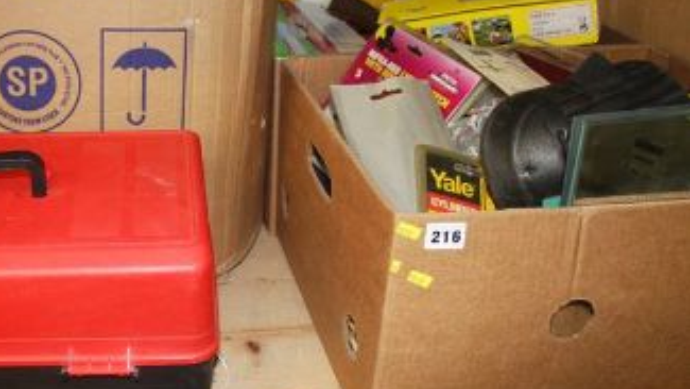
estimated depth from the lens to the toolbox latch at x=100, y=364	88.4 cm
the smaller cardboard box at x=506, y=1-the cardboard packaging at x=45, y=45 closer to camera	the cardboard packaging
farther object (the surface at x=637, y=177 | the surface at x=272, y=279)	the surface at x=272, y=279
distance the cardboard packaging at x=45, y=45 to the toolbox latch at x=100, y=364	29.0 cm
